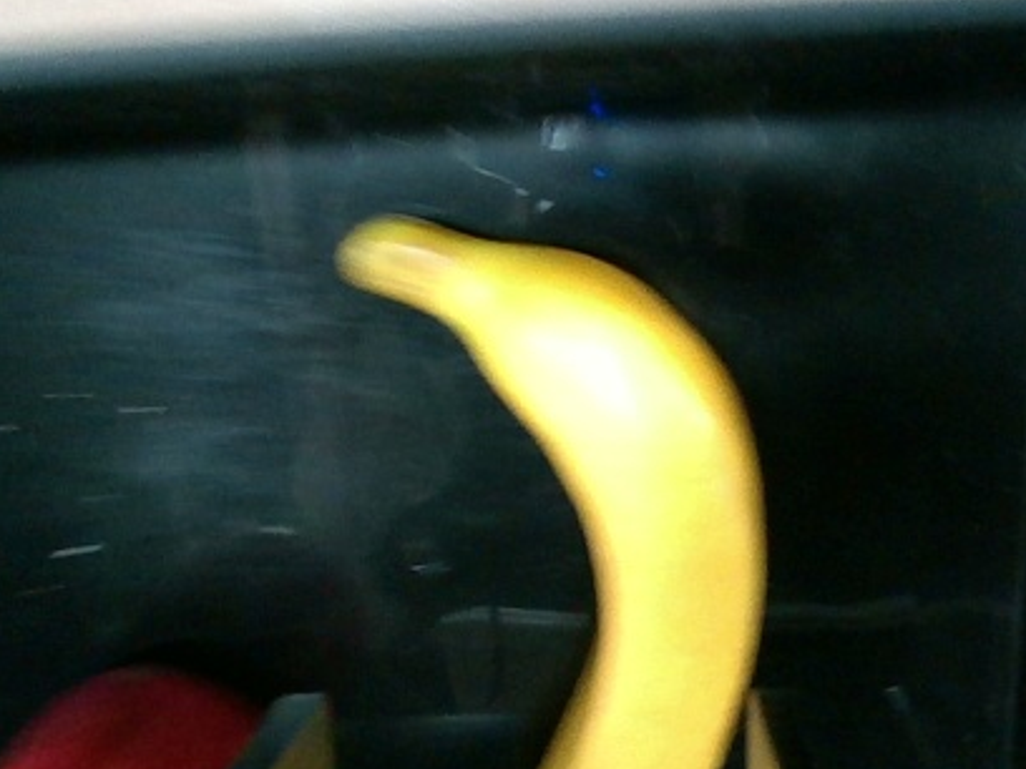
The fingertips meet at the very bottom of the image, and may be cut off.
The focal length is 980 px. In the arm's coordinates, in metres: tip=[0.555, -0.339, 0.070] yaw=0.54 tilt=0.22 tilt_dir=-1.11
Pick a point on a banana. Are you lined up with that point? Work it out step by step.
Banana: pixel (634, 584)
Spot straight below the gripper: (566, 520)
Offset right in the image ~ 0.016 m
Offset up in the image ~ 0.004 m
Image right, in the arm's axes = (cos(yaw), sin(yaw)) = (cos(0.54), sin(0.54)) = (0.858, 0.514)
Image up, in the arm's axes = (-sin(yaw), cos(yaw)) = (-0.514, 0.858)
Move = offset right * image right + offset up * image up = 0.016 * (0.858, 0.514) + 0.004 * (-0.514, 0.858) = (0.012, 0.012) m
Target = tip + move = (0.555, -0.339) + (0.012, 0.012) = (0.567, -0.327) m
Length of the move = sqrt(0.012**2 + 0.012**2) = 0.017 m
Lined up (within 0.02 m)? 0.017 < 0.02, so yes
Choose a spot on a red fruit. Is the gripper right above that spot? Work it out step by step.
Red fruit: pixel (81, 760)
Spot straight below the gripper: (566, 520)
Offset right in the image ~ -0.103 m
Offset up in the image ~ -0.034 m
Image right, in the arm's axes = (cos(yaw), sin(yaw)) = (cos(0.54), sin(0.54)) = (0.858, 0.514)
Image up, in the arm's axes = (-sin(yaw), cos(yaw)) = (-0.514, 0.858)
Move = offset right * image right + offset up * image up = -0.103 * (0.858, 0.514) + (-0.034) * (-0.514, 0.858) = (-0.071, -0.082) m
Target = tip + move = (0.555, -0.339) + (-0.071, -0.082) = (0.484, -0.421) m
Length of the move = sqrt((-0.071)**2 + (-0.082)**2) = 0.108 m
Lined up (within 0.02 m)? 0.108 >= 0.02, so no
